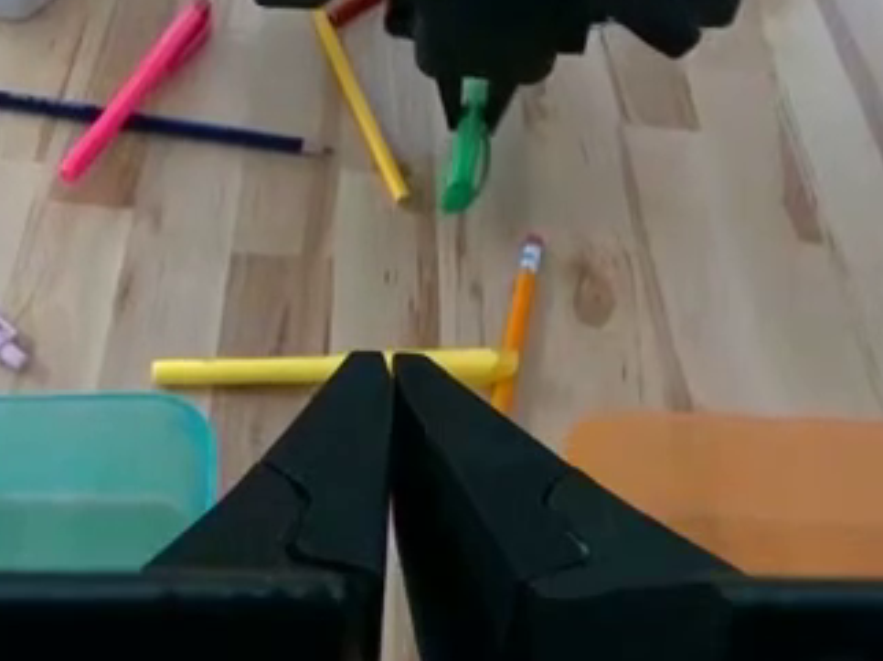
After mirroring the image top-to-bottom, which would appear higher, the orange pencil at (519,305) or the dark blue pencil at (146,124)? The orange pencil
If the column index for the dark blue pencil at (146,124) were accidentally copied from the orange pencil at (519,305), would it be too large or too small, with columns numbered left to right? Too large
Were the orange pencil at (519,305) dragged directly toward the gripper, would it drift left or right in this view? Left
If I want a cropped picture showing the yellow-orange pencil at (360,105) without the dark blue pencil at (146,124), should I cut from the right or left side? Left
